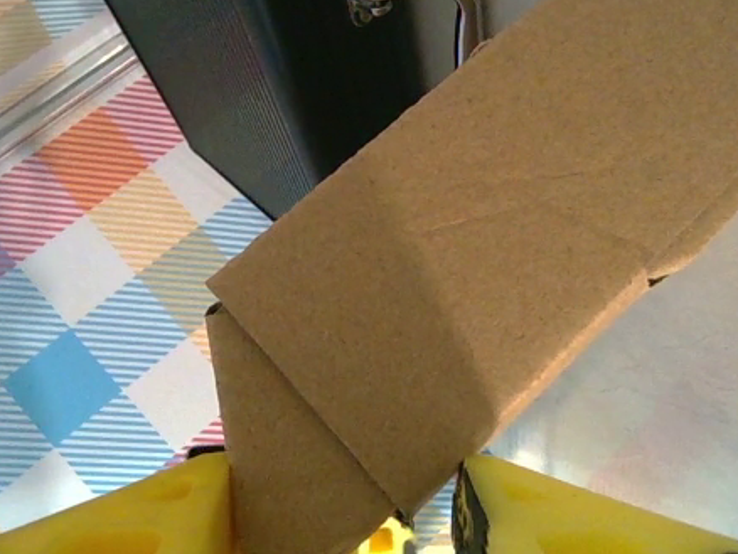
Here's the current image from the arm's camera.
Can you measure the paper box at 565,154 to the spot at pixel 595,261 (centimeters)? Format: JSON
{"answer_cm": 1.7}
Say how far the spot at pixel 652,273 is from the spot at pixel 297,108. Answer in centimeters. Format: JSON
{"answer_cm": 17.8}
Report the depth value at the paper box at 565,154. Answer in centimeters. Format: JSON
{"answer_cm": 10.2}
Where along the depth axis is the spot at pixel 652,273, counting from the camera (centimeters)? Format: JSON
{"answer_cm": 9.9}
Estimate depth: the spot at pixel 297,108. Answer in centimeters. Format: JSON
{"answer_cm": 25.0}
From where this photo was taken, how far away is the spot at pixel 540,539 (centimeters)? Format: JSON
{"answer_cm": 7.1}
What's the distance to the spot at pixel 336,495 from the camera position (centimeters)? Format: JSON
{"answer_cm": 8.9}
